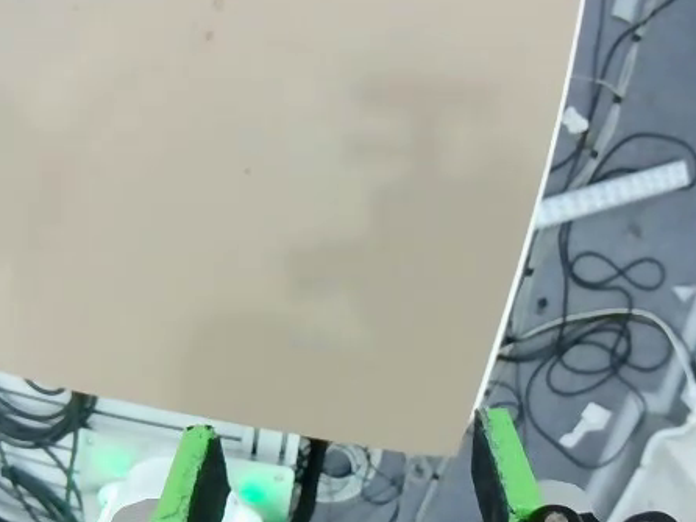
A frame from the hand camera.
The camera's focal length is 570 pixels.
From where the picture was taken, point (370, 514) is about 133cm away.
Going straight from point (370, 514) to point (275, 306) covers 114cm.
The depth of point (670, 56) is 105cm.
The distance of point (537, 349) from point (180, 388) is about 100cm.
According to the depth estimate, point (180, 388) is 39cm from the camera.
